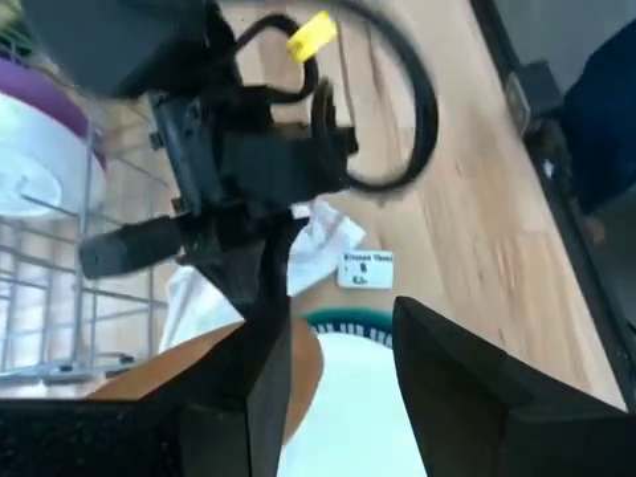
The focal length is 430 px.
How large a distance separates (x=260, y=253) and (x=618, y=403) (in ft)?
0.904

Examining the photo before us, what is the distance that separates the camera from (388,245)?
40.1 centimetres

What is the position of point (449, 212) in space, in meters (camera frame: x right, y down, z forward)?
(0.116, -0.023, 0.389)

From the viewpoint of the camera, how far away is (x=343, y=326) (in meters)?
0.361

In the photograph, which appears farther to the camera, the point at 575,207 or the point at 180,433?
the point at 575,207

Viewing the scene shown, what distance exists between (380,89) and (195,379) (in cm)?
42.9

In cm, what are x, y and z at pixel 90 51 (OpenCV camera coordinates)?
(-9.0, -7.4, 16.3)

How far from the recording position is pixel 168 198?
1.677 feet

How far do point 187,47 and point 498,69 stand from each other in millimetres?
325

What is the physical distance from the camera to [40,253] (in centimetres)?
57.1

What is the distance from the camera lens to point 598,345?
327 millimetres

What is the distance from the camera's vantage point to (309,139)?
0.212 metres

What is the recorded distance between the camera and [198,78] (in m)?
0.229

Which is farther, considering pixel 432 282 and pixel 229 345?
pixel 432 282

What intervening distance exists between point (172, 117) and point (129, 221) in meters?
0.335

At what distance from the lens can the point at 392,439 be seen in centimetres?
32.5

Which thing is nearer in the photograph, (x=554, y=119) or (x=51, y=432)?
(x=51, y=432)

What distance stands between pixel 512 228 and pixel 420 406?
1.044 ft

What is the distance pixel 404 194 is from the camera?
0.409 m

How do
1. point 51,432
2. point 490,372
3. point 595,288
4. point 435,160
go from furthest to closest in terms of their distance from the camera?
point 435,160 → point 595,288 → point 490,372 → point 51,432

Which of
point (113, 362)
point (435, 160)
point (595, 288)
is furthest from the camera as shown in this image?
point (113, 362)

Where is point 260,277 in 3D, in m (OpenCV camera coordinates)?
(-0.036, 0.024, 0.261)

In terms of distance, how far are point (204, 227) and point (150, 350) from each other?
0.945ft
